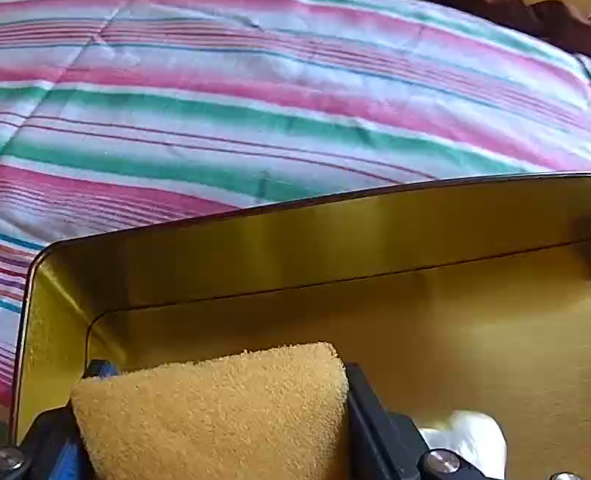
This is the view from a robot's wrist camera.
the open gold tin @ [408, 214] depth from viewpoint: 14.5 cm
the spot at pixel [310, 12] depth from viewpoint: 27.6 cm
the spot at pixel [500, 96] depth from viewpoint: 24.5 cm
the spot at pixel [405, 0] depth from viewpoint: 29.8 cm
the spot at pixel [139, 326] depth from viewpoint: 15.8 cm
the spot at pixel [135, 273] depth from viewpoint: 14.0 cm
